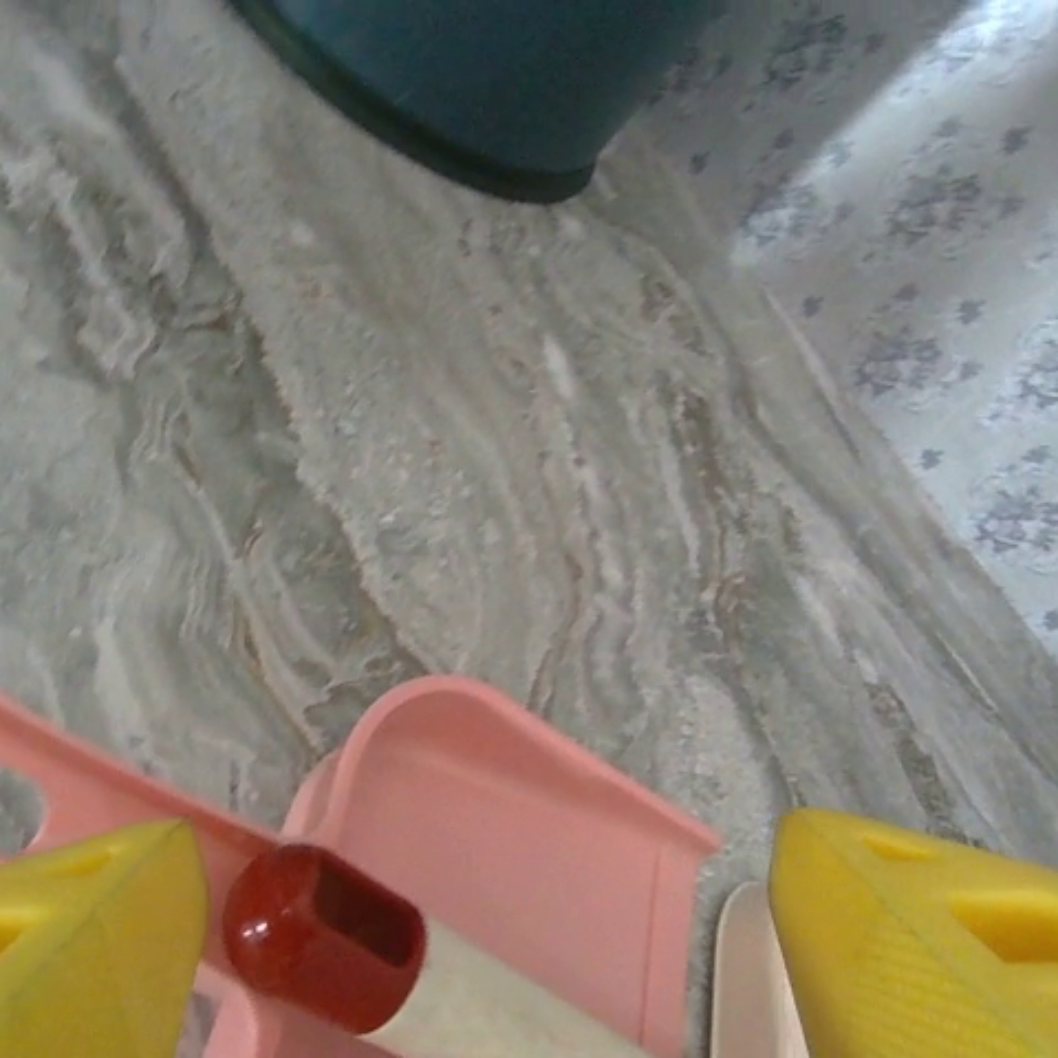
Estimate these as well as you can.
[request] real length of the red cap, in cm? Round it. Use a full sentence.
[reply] The real-world length of the red cap comes to approximately 3 cm.
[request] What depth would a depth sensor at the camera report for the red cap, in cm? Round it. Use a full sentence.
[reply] The depth of the red cap is 14 cm.
